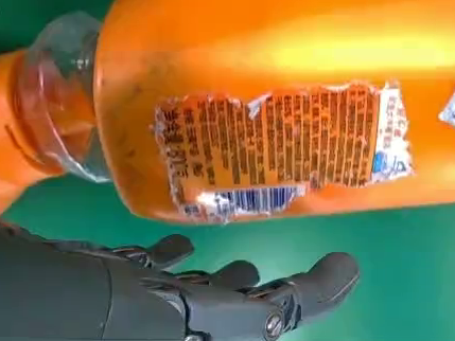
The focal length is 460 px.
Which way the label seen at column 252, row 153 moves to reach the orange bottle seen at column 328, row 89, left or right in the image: right.
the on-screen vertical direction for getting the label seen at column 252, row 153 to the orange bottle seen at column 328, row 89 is up
